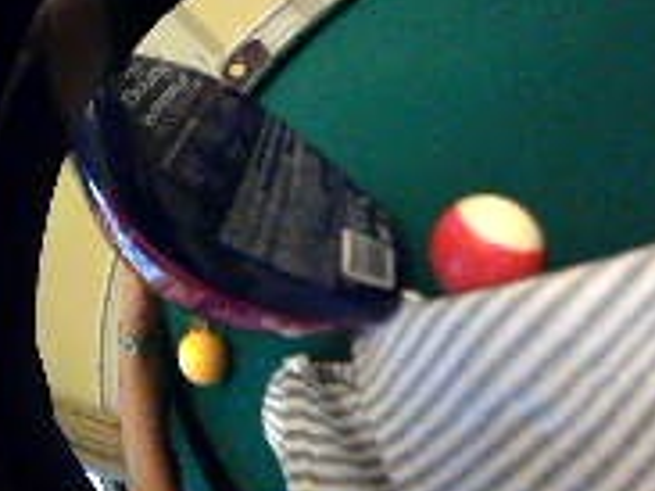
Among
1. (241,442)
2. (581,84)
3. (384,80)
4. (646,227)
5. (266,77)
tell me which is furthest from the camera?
(266,77)

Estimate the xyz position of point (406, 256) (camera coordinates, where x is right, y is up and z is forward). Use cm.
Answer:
(5.7, -0.8, 19.5)

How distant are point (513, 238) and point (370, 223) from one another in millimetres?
94

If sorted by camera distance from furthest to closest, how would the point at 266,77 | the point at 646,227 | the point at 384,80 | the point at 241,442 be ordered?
the point at 266,77 > the point at 384,80 > the point at 241,442 > the point at 646,227

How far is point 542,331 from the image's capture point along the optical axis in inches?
2.85

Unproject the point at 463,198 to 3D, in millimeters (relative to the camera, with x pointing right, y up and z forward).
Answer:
(96, 33, 176)

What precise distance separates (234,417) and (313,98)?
1.614 feet

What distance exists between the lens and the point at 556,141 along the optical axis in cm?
13.7

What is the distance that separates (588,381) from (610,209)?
11.7 centimetres

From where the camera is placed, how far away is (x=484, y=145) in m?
0.18

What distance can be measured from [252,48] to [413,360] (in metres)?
2.28

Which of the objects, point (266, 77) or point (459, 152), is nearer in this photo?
point (459, 152)

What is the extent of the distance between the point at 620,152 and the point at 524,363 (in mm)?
162

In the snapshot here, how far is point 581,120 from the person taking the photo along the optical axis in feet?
0.41

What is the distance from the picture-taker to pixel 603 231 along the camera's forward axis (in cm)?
9.9

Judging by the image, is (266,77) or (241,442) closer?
(241,442)

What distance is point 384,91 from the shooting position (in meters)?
0.31

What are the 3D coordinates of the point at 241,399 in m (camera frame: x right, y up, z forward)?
(-0.103, -0.166, 0.280)

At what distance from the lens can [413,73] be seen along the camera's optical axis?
11.37 inches

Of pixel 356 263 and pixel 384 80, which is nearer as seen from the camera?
pixel 356 263

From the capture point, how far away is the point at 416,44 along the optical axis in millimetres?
318

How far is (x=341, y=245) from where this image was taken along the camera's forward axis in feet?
0.49

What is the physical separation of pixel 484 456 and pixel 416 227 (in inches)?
6.18
